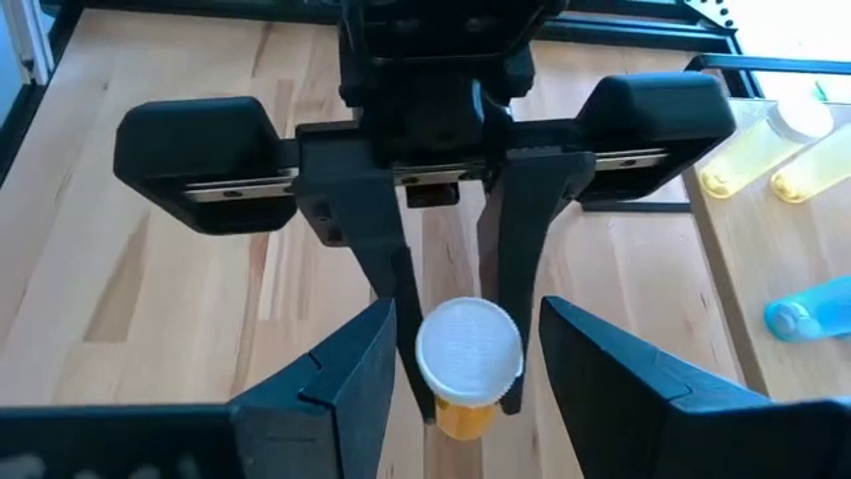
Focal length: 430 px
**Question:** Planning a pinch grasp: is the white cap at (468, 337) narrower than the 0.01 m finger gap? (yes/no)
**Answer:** No.

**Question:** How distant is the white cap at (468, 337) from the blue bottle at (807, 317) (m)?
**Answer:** 0.20

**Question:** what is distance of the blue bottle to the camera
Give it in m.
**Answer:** 0.20

